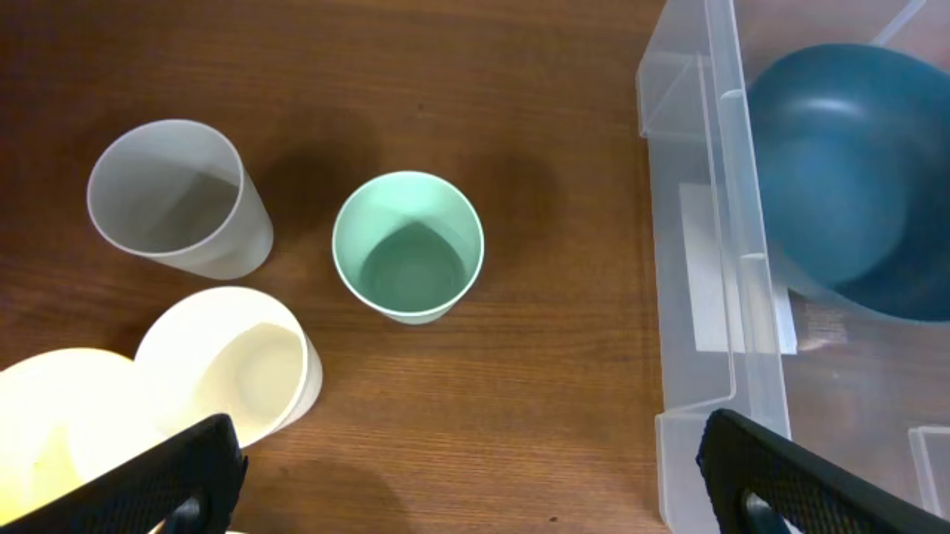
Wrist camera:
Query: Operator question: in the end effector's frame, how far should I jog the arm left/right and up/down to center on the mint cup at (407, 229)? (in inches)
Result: 1.8 inches to the left, 1.7 inches down
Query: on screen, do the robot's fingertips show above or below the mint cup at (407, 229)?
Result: below
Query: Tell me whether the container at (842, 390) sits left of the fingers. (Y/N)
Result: N
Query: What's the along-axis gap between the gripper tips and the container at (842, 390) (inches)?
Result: 7.2 inches
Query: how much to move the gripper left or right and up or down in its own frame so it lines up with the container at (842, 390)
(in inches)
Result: 9.8 inches to the right, 5.7 inches down
